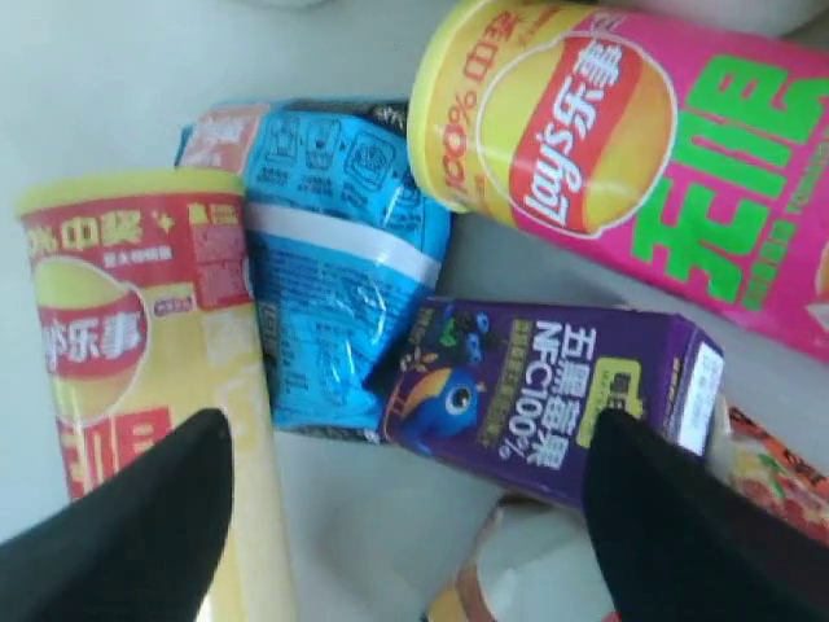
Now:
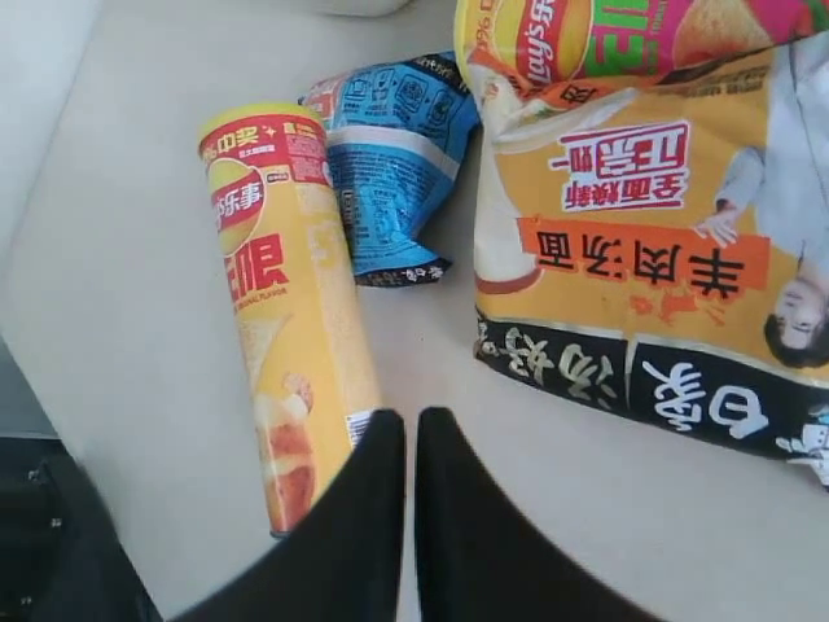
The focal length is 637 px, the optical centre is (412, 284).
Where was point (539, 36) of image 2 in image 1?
[562, 149]
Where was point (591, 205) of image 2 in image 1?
hidden
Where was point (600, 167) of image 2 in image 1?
hidden
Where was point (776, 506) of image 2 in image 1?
out of view
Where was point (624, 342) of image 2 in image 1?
out of view
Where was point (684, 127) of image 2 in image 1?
out of view
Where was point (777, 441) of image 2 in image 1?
out of view
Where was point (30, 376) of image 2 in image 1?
out of view
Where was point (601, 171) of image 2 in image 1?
hidden
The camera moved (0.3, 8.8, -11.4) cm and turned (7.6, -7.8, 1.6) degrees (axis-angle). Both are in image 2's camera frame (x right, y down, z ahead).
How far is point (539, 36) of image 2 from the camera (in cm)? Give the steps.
Match in image 1: (562, 149)
Lens distortion: small
With the camera's turn undone = (562, 149) rotated by (-7.6, 7.8, -1.6) degrees = (650, 226)
Disparity in y = 226 − 36 = 190 px
Pixels from centre = 226 − 284 = -58 px
Depth = (focal length × move down − pixels from centre × move ahead) / disparity = (637 × 8.8 − (-58) × (-11.4)) / 190 = (5605.6 − 661.2) / 190 = 4944.4 / 190 = 26.0 cm
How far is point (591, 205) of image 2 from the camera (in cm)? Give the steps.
Match in image 1: hidden, so can't triangulate
Depth ≈ 21.6 cm
